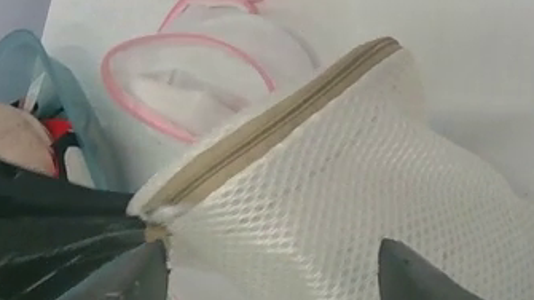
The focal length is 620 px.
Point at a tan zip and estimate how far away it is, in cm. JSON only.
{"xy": [267, 131], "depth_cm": 23.7}
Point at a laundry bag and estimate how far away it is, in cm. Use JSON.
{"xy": [284, 203], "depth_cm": 24.3}
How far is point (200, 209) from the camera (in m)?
0.247
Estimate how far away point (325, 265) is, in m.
0.251
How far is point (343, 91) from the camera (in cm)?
24.3
